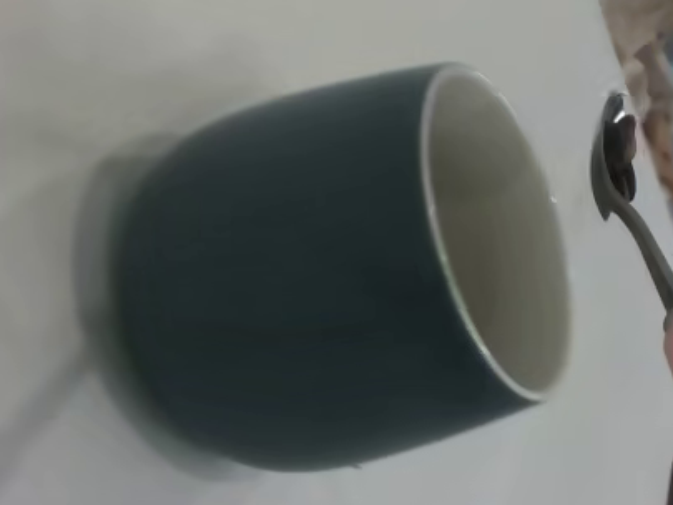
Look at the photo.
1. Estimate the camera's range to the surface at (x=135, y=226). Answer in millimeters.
246
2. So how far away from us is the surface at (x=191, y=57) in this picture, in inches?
12
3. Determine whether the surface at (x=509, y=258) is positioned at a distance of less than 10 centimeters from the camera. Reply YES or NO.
NO.
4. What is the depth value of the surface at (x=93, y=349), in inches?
10
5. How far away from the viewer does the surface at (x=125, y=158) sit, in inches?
11
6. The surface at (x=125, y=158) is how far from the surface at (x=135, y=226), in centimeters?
3
